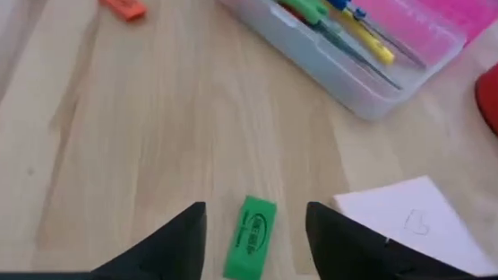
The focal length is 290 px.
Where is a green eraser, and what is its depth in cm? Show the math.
Position in the image: (250, 240)
Edges: (234, 236), (268, 245)
Size in pixels = √((268 − 234)² + (245 − 236)²) = 35 px
Actual size ≈ 2.0 cm
Distance from the camera = focal length × actual size ÷ size in pixels = 290 × 2.0 ÷ 35 = 16.6 cm
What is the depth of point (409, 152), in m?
0.223
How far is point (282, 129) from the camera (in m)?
0.215
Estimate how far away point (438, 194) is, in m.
0.195
